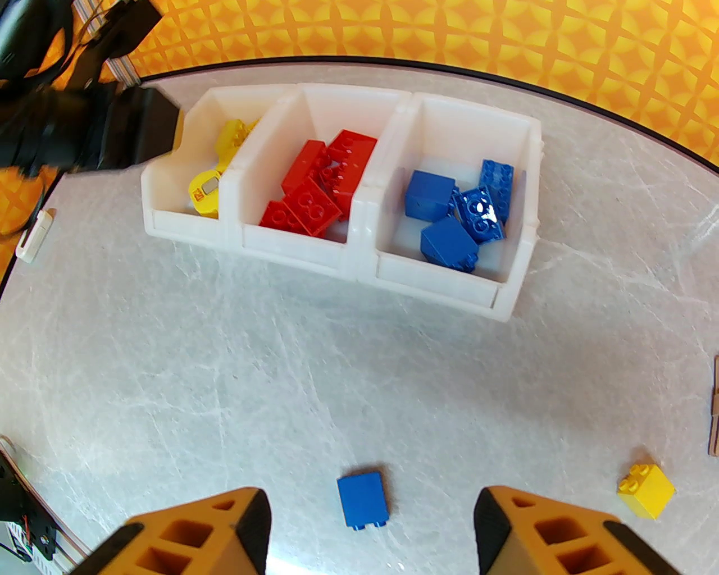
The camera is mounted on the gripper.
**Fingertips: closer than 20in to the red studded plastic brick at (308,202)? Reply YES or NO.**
YES

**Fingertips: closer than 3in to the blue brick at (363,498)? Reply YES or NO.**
NO

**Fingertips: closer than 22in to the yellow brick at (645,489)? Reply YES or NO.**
YES

